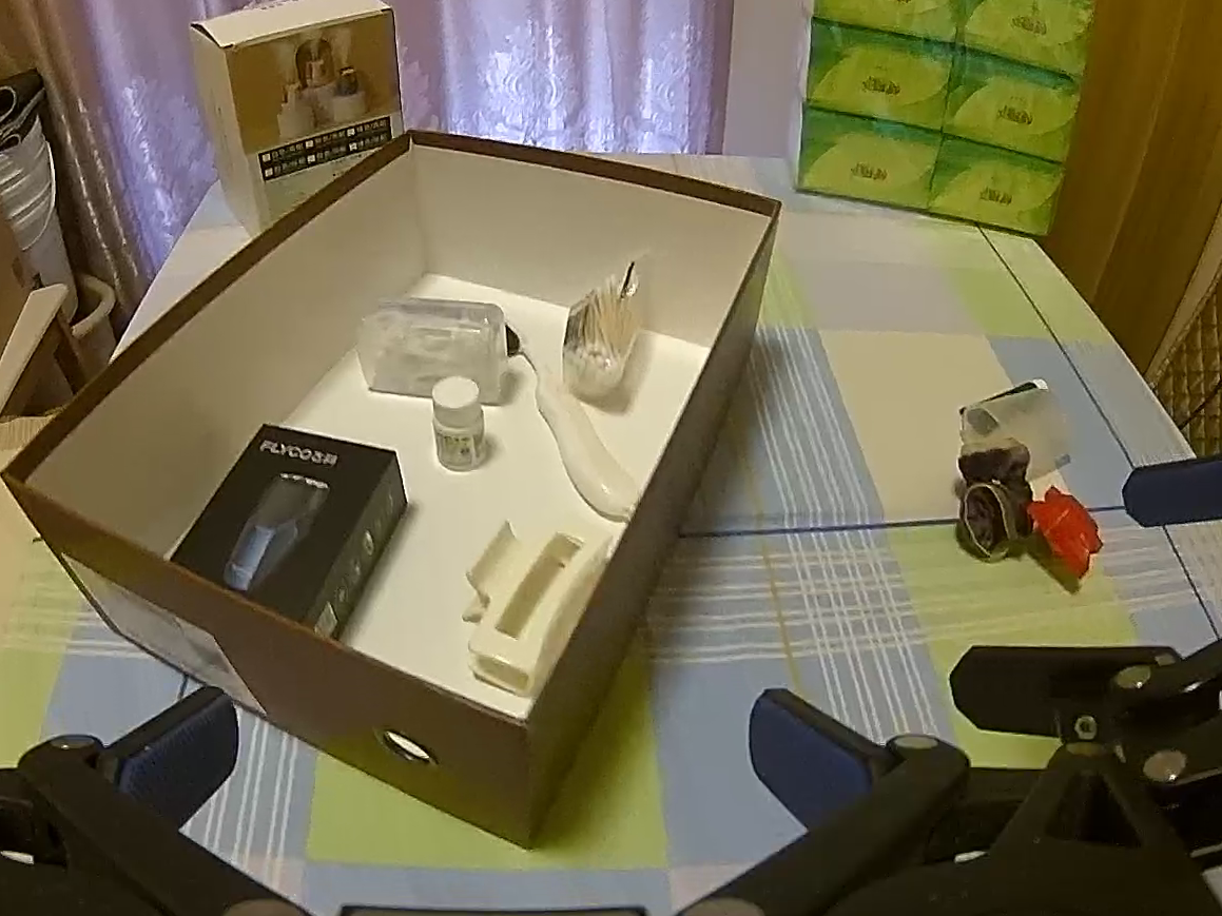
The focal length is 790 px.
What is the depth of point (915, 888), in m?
0.058
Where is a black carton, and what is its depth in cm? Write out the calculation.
Pixel: (304, 513)
Edge pixels: (226, 477), (378, 555)
Size in pixels = sqrt((378 - 226)**2 + (555 - 477)**2) = 171 px
Physical size ~ 8.6 cm
Distance from the camera = focal length * physical size / size in pixels = 790 * 8.6 / 171 = 39.7 cm
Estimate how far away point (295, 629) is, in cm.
23.4
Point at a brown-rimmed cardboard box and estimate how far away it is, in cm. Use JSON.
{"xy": [521, 228], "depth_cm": 50.0}
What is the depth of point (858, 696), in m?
0.335
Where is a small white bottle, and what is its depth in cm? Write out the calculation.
Pixel: (457, 413)
Edge pixels: (455, 376), (460, 470)
Size in pixels = sqrt((460 - 455)**2 + (470 - 376)**2) = 94 px
Physical size ~ 5.2 cm
Distance from the camera = focal length * physical size / size in pixels = 790 * 5.2 / 94 = 43.7 cm
